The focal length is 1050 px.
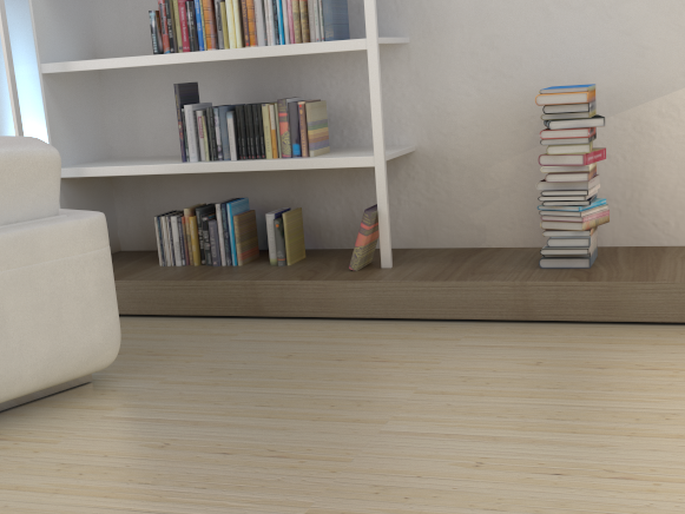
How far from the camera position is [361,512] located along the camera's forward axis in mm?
2373

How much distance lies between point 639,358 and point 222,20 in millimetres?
2266

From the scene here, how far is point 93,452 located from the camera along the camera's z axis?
291cm

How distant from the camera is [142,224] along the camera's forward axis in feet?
17.3

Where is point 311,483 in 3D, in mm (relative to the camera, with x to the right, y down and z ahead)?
(-76, 562, 2561)

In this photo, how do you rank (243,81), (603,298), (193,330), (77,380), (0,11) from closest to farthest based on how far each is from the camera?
(77,380) < (603,298) < (193,330) < (0,11) < (243,81)

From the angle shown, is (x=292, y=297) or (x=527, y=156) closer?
(x=292, y=297)

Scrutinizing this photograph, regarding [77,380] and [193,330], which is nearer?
[77,380]

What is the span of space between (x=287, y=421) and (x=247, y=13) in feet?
6.83

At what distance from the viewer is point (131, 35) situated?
509 centimetres

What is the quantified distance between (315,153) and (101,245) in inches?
49.8

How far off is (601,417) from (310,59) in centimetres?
250

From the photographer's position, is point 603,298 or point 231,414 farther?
point 603,298

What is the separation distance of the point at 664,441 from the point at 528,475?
1.35 ft

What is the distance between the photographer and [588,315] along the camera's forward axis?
152 inches

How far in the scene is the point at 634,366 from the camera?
3325 mm

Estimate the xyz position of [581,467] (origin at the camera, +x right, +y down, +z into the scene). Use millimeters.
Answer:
(590, 518, 2535)

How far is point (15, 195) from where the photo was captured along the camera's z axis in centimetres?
334

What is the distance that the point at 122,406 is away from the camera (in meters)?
3.31

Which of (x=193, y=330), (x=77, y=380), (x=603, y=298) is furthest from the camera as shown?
(x=193, y=330)

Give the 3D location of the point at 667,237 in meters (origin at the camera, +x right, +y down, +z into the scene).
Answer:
(1.38, -0.08, 4.41)

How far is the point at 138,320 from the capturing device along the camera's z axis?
4.50 meters

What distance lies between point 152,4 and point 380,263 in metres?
1.69
